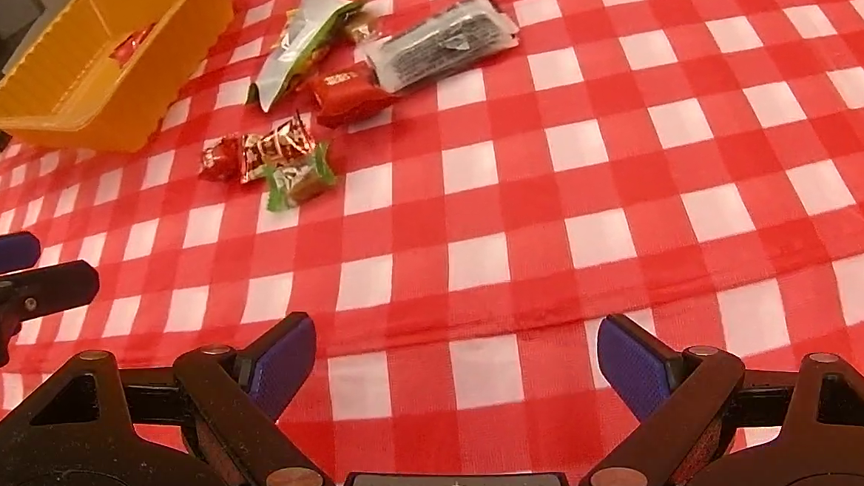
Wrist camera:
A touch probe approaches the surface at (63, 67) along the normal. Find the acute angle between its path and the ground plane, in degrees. about 18°
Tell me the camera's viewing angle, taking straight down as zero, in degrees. about 34°
